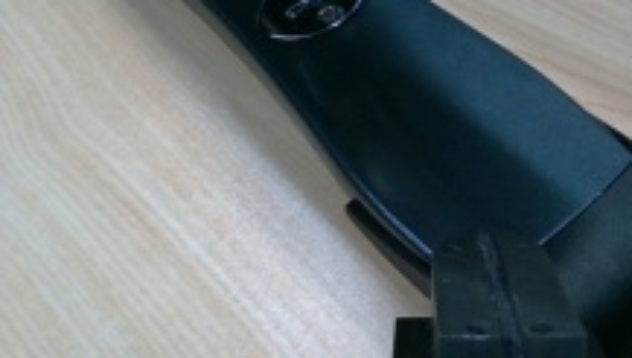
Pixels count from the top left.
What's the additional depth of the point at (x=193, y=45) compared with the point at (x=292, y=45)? around 3.5 centimetres
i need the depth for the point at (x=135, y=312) around 14.4 centimetres
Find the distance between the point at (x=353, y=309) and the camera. around 13.0 centimetres
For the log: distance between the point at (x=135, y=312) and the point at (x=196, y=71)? around 6.9 centimetres
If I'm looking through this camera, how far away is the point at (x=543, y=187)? around 11.4 centimetres
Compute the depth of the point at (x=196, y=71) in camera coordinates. around 18.1 centimetres
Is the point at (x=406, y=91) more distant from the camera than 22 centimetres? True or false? false
